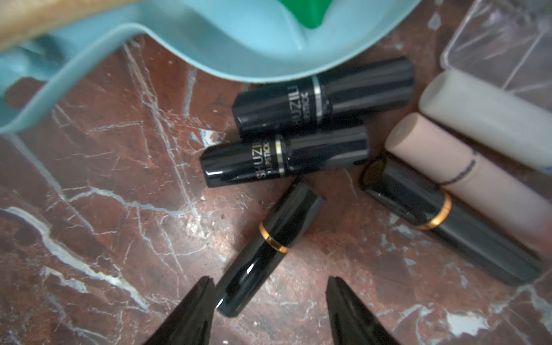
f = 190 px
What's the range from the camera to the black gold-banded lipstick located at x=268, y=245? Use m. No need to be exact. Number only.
0.09
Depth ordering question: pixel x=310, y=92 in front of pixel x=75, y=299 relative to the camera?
Yes
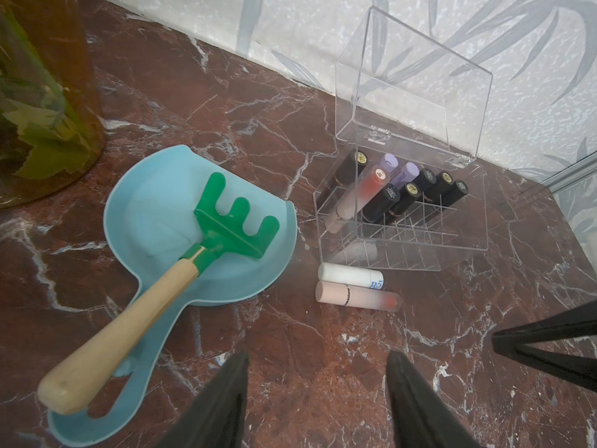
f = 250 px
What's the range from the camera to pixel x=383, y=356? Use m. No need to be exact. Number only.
0.24
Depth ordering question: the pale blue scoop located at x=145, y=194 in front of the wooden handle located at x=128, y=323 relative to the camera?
No
